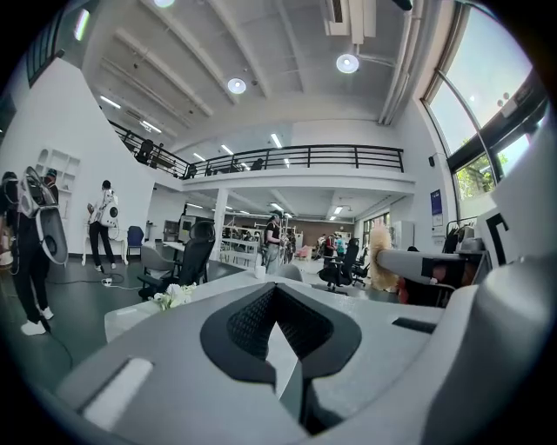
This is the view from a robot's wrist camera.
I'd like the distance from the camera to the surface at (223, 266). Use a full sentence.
The surface at (223, 266) sits 363.9 cm from the camera.

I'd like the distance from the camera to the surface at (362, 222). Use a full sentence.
The surface at (362, 222) sits 602.3 cm from the camera.

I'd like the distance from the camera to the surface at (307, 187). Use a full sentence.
The surface at (307, 187) sits 326.2 cm from the camera.

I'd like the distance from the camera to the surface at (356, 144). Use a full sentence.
The surface at (356, 144) sits 313.6 cm from the camera.

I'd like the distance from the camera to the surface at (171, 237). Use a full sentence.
The surface at (171, 237) sits 529.6 cm from the camera.

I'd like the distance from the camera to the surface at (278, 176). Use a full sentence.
The surface at (278, 176) sits 346.9 cm from the camera.

